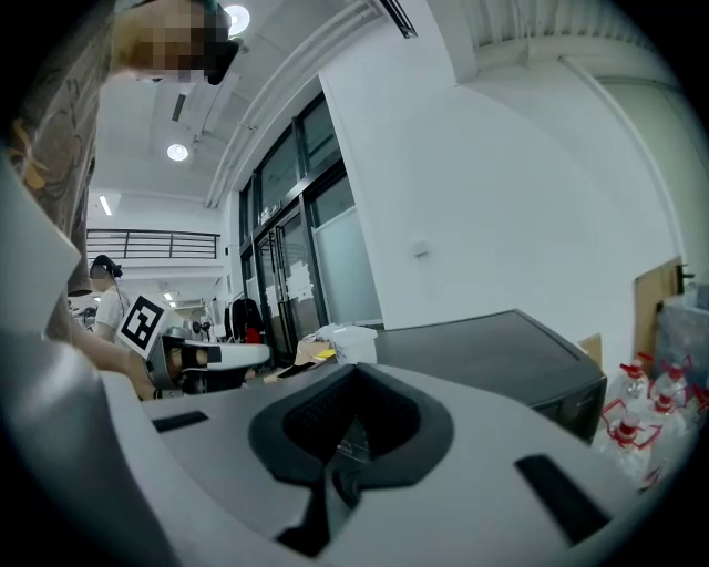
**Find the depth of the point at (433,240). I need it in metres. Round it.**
Approx. 0.95 m.

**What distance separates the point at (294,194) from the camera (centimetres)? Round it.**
Approx. 213 cm.

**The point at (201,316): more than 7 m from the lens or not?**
No.

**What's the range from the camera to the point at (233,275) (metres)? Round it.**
Approx. 3.35 m.

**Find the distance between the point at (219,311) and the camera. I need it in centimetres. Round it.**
Approx. 374 cm.

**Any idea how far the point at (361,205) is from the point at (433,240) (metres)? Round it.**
Approx. 0.61 m.

